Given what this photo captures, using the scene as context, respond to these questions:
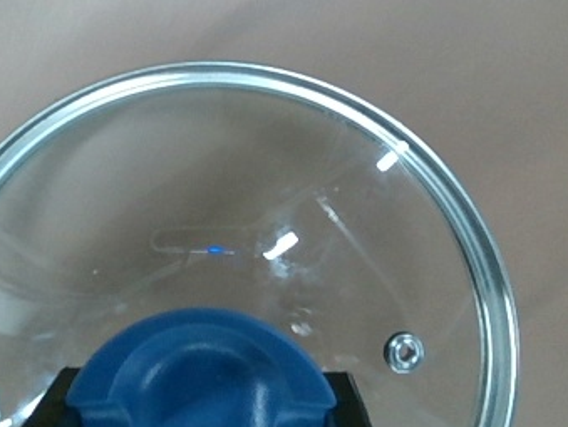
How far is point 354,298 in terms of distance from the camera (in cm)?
20.0

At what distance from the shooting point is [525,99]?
26.7 centimetres

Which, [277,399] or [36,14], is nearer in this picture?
[277,399]

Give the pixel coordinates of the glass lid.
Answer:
[210,200]

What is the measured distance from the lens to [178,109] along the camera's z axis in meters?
0.186

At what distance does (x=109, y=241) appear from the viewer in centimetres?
19.0

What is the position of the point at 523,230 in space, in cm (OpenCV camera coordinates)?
(10.2, 0.7, 28.5)

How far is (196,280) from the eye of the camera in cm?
19.2

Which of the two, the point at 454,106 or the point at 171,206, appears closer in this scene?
the point at 171,206

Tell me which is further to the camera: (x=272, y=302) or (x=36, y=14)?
(x=36, y=14)

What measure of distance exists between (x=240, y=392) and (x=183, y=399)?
0.036 ft

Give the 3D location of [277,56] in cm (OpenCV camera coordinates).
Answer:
(-0.3, -6.1, 24.6)

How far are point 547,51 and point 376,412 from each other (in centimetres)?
15.8

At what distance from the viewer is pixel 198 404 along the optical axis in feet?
0.417

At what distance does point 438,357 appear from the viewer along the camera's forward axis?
0.210 m

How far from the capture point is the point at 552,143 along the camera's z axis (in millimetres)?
275

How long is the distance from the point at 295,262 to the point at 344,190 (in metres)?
0.026

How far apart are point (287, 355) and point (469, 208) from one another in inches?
2.81
